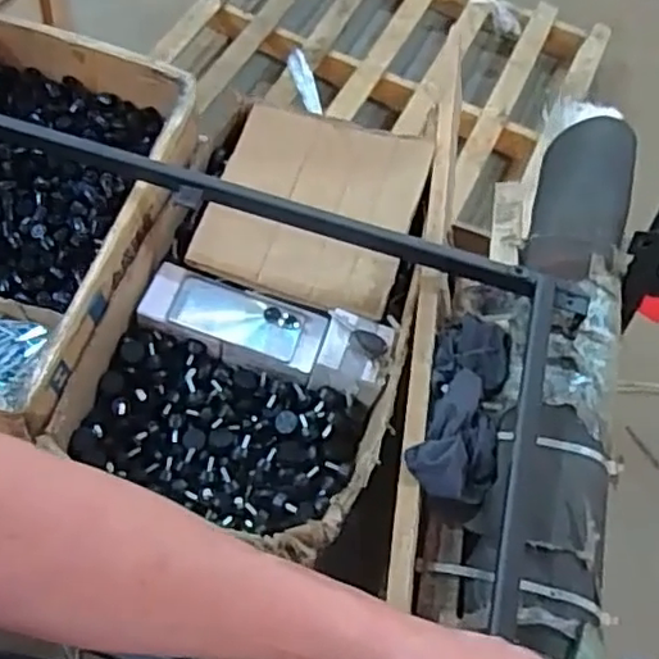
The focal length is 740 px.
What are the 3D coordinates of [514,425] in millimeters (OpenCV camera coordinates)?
(185, 96, 788)

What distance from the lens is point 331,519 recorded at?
75.1 centimetres

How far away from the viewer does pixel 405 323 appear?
0.885 meters

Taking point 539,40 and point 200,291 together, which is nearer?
point 200,291

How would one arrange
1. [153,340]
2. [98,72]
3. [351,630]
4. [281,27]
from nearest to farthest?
[351,630] → [153,340] → [98,72] → [281,27]

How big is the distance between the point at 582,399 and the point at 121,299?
51.0 cm

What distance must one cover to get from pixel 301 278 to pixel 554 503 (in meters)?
0.381

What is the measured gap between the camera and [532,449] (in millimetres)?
771

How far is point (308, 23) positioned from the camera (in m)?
2.256

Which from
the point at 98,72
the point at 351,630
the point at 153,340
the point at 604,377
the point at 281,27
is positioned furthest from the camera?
the point at 281,27

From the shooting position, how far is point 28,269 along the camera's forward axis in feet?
3.010

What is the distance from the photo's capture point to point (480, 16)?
227.2 centimetres

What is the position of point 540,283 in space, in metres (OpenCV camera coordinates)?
(0.222, -0.049, 0.826)

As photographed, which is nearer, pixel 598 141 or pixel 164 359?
pixel 164 359

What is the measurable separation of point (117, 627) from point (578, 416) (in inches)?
21.06

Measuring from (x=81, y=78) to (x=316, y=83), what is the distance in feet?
4.043

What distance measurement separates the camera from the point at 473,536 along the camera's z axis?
2.425ft

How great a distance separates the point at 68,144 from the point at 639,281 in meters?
0.680

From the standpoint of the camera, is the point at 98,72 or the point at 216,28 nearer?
the point at 98,72

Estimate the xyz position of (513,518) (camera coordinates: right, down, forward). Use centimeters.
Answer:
(17.0, 17.7, 73.2)

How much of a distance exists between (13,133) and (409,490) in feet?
1.951

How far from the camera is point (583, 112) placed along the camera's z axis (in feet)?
3.507

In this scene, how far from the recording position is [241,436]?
34.27 inches
